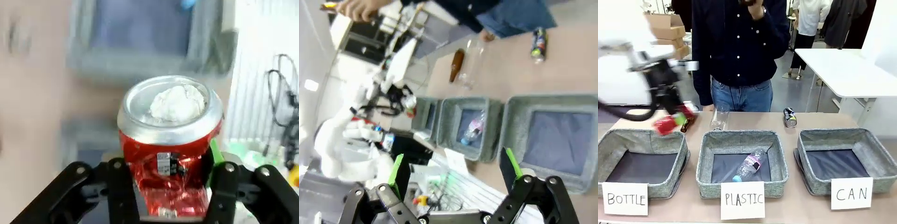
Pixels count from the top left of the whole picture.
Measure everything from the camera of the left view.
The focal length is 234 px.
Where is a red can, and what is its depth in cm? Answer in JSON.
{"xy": [171, 135], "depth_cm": 10.7}
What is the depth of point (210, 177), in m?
0.110
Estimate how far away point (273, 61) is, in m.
0.606
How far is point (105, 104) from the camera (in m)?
0.358
